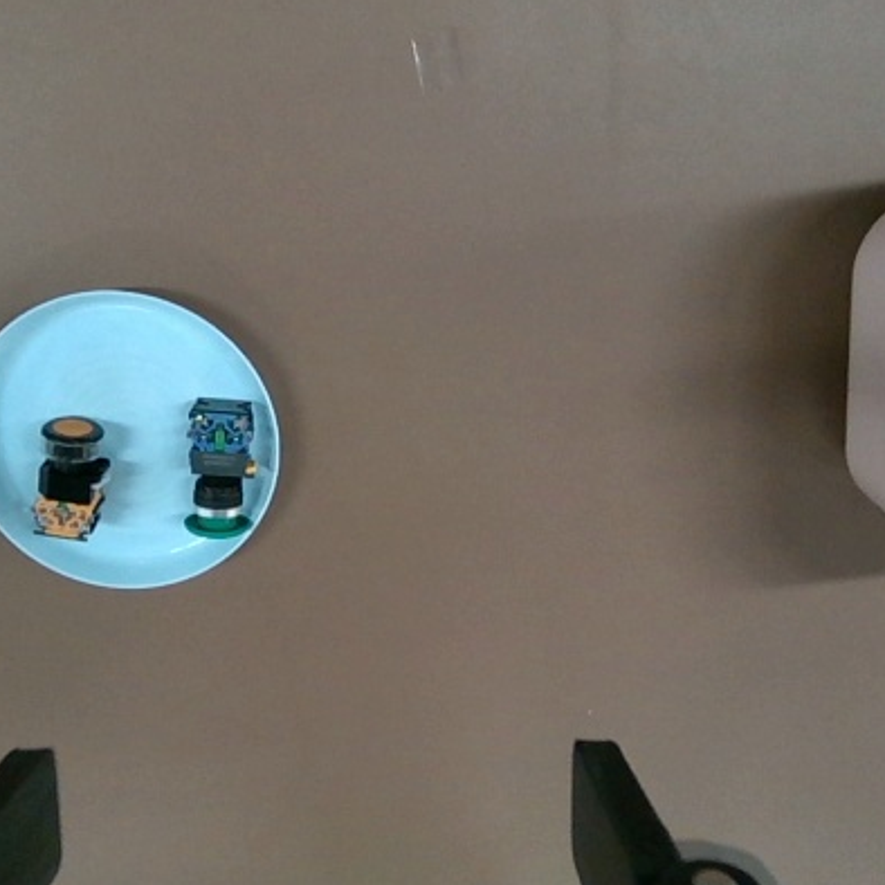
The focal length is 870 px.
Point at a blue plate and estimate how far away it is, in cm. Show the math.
Position in the image: (126, 360)
Edge pixels: (119, 290), (119, 587)
Span in the image = 587 - 290 = 297 px
Actual span: about 18.2 cm
Distance from the camera = focal length * actual span / span in the image = 870 * 18.2 / 297 = 53.3 cm
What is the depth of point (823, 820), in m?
0.638
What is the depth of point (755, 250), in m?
0.503
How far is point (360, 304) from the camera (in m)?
0.504
